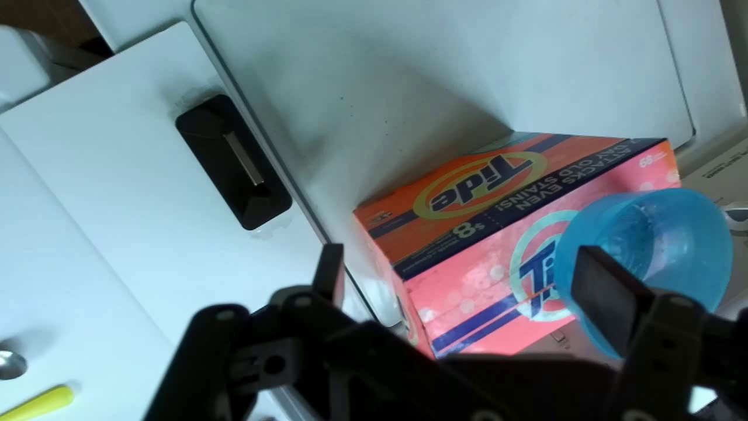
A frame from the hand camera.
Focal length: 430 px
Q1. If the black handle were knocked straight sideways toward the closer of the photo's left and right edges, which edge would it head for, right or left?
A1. left

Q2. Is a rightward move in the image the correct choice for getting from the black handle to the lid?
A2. yes

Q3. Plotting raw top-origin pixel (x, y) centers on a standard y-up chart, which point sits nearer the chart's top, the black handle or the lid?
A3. the black handle

